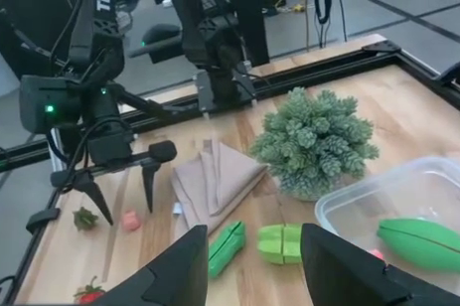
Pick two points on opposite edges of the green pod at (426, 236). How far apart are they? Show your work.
True size ≈ 4.6 cm
Edge pixels: (415, 264), (432, 222)
Size in pixels = sqrt((432 - 415)^2 + (264 - 222)^2) = 45 px
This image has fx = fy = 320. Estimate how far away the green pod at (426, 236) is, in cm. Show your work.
Depth = focal length * true size / size in pixels = 320 * 4.6 / 45 = 32.7 cm
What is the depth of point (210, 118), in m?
0.695
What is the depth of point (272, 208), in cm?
46.7
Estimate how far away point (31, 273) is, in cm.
48.7
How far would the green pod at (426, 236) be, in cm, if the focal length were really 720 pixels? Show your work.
Depth = focal length * true size / size in pixels = 720 * 4.6 / 45 = 73.6 cm
